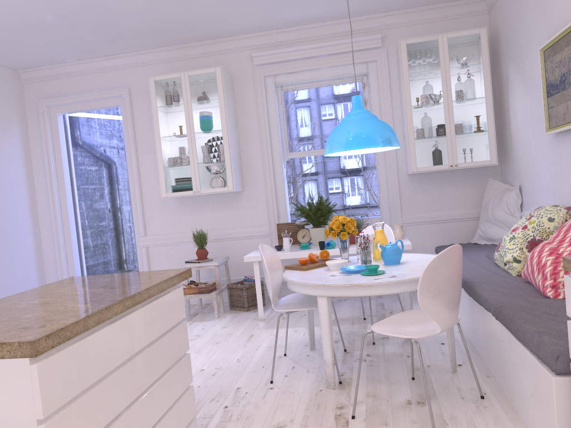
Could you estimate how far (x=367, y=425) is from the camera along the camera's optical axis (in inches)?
94.7

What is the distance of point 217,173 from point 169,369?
10.7ft

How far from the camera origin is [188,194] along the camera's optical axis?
527cm

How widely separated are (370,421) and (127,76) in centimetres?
476

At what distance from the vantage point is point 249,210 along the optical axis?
5571 mm

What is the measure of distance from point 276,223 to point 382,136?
208 centimetres

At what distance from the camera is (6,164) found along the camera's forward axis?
18.3 feet

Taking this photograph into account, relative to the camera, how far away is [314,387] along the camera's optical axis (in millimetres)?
2934

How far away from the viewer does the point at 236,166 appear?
211 inches

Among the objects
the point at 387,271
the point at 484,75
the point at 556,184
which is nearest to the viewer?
the point at 387,271

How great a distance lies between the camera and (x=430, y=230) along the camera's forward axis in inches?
207

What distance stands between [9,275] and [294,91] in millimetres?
3768

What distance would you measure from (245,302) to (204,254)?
662 mm

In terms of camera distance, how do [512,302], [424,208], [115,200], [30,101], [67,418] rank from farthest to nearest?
[115,200] → [30,101] → [424,208] → [512,302] → [67,418]

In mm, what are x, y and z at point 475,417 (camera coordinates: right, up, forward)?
(918, -980, 2384)

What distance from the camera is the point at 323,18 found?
5.14 metres

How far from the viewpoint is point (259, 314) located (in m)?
4.61

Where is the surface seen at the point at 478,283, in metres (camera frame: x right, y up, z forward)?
(1.21, -0.43, 3.10)

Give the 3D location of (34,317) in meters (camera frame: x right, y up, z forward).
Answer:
(-0.81, -0.34, 1.60)

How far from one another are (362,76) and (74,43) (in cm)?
307

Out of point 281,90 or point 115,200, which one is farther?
point 115,200

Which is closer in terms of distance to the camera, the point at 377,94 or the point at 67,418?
the point at 67,418

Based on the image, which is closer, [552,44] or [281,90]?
[552,44]
